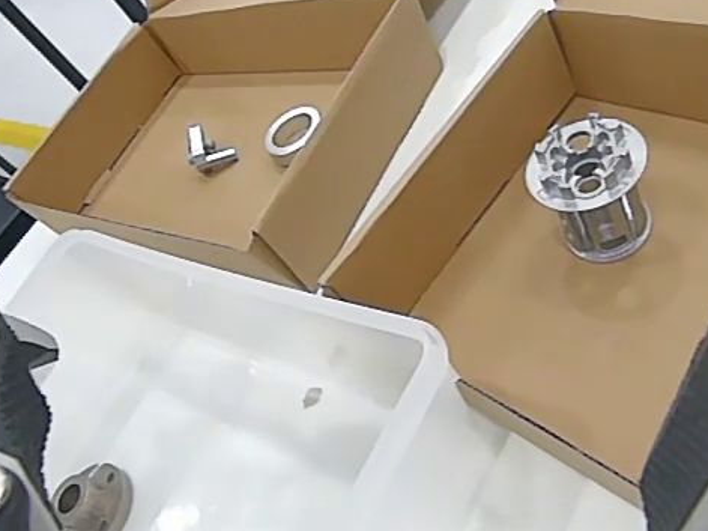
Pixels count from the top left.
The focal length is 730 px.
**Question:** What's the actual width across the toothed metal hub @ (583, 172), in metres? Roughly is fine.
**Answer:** 0.05 m

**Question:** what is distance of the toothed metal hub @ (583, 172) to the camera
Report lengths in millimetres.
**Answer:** 332 mm

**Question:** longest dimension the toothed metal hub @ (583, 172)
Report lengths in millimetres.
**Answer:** 74 mm

